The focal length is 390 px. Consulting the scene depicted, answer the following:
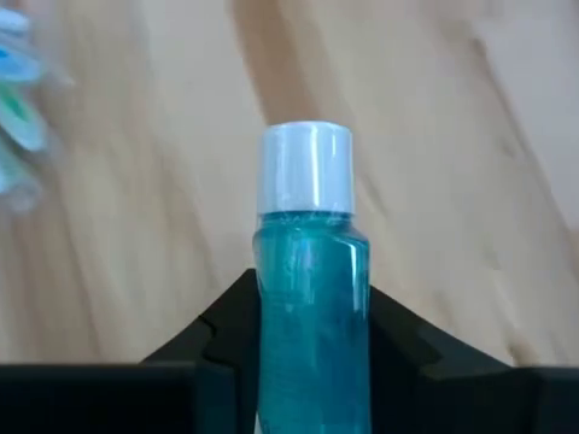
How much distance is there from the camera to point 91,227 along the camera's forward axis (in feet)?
0.532

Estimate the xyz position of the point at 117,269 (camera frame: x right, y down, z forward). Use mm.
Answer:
(-73, 22, 161)

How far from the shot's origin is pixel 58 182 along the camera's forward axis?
163 millimetres

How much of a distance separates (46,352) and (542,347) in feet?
0.720

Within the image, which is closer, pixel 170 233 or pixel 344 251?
pixel 344 251

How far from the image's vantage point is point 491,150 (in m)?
0.207

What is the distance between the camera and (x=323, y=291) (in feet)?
0.273

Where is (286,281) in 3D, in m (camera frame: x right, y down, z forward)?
(-0.001, 0.014, 0.085)

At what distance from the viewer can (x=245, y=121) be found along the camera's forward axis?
0.185 m

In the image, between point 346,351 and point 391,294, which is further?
point 391,294

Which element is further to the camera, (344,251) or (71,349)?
(71,349)

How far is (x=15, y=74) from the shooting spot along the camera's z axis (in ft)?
0.472

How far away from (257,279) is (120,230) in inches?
3.86

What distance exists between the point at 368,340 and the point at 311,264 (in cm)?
1.9

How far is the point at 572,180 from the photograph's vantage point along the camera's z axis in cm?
21.2

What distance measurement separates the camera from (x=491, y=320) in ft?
0.619

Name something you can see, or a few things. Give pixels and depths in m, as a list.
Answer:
- teal bottle (310,259): 0.085 m

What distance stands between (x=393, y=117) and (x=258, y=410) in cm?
15.9
